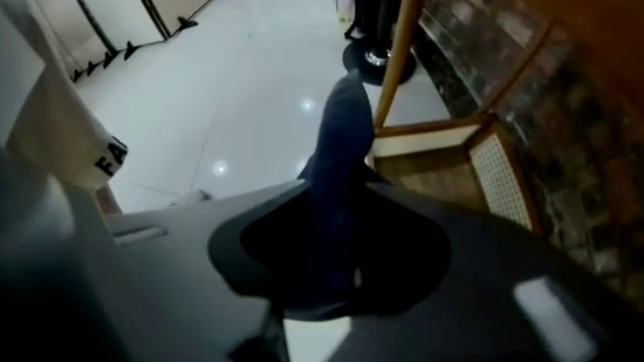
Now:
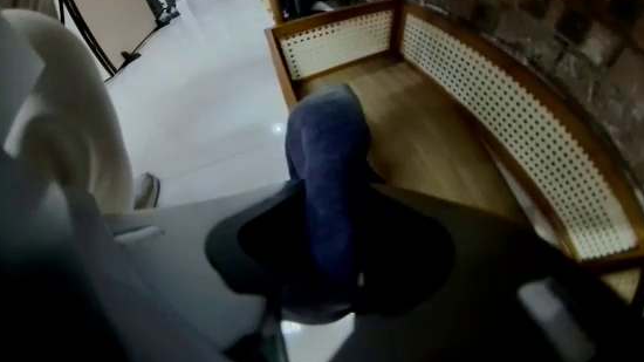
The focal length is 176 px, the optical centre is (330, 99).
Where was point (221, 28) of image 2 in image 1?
[286, 25]
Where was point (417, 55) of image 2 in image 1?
[483, 170]
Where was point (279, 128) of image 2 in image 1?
hidden
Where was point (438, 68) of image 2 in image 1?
[494, 193]
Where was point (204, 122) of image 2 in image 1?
[261, 154]
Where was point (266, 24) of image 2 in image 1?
[335, 38]
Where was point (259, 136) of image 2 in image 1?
hidden
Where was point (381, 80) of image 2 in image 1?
[441, 180]
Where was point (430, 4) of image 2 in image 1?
[518, 124]
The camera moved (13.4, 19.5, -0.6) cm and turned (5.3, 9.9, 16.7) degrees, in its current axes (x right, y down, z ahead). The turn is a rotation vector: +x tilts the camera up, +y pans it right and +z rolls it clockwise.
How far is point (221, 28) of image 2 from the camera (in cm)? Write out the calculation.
Match in image 1: (286, 25)
Lens distortion: too large to triangulate
Depth ≈ 89.9 cm
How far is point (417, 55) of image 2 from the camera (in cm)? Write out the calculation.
Match in image 1: (483, 170)
Lens distortion: too large to triangulate
Depth ≈ 37.9 cm
